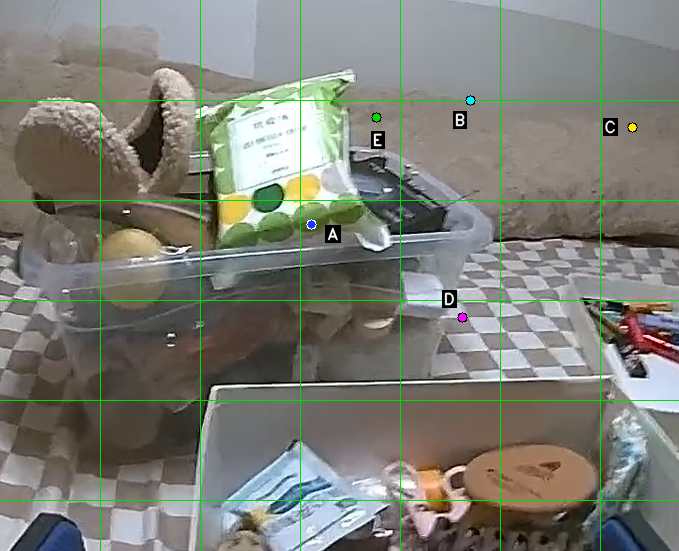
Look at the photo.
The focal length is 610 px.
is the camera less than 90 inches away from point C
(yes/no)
yes
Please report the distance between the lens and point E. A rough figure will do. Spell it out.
forty-two inches
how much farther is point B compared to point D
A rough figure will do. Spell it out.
fifteen inches
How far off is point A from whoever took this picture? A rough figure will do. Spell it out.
seventeen inches
